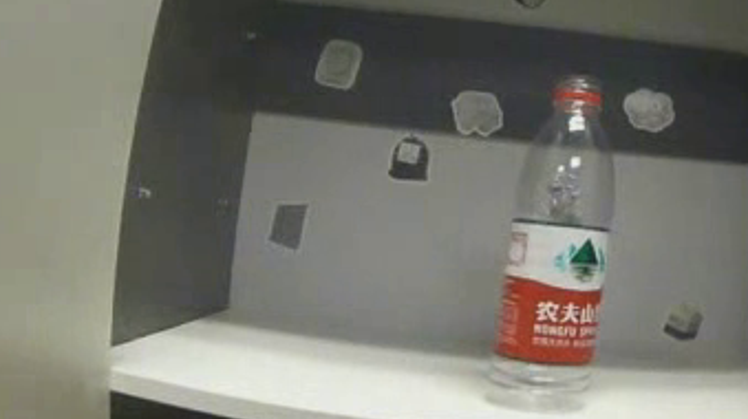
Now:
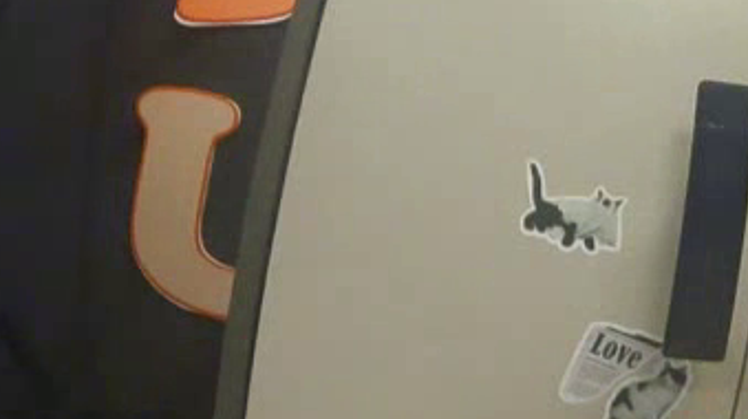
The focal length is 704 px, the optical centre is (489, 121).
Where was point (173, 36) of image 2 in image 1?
hidden
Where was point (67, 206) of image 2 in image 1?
out of view
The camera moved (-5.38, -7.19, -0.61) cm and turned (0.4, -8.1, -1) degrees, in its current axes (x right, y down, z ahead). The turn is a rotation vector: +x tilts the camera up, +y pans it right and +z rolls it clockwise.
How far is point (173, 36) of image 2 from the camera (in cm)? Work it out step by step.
In image 1: hidden, so can't triangulate
Depth ~ 83.2 cm
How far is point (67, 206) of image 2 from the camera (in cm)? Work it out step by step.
In image 1: out of view, so can't triangulate
Depth ~ 76.3 cm
